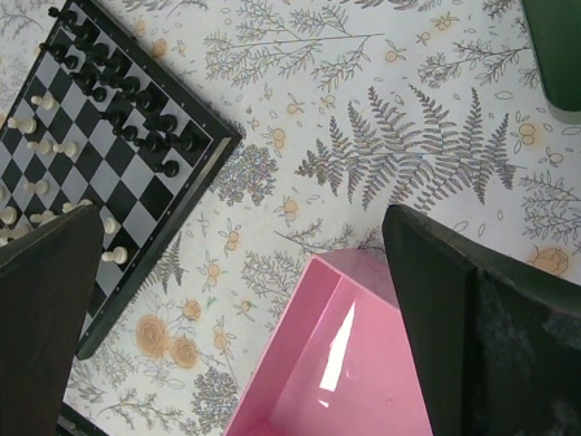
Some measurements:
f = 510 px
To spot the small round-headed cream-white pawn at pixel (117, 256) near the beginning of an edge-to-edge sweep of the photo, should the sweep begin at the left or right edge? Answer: left
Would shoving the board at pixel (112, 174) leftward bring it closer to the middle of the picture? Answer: no
